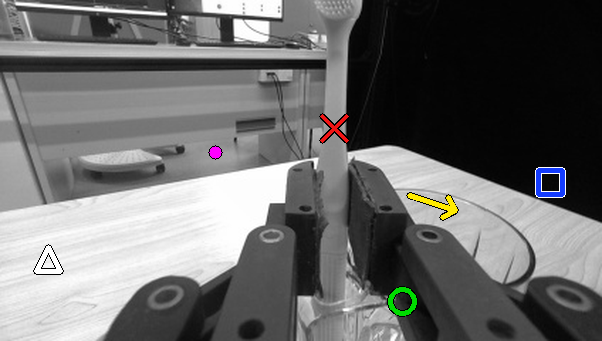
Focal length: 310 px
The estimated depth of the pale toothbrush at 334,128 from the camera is 10.2cm.
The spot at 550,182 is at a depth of 100.1cm.
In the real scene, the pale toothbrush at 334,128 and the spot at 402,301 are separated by 5.5cm, point to point.
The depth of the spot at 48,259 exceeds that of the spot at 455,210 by 8.7cm.
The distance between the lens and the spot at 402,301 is 7.5cm.
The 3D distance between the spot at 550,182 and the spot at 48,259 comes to 126.9cm.
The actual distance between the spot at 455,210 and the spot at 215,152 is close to 209.3cm.
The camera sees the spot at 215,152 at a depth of 214.3cm.
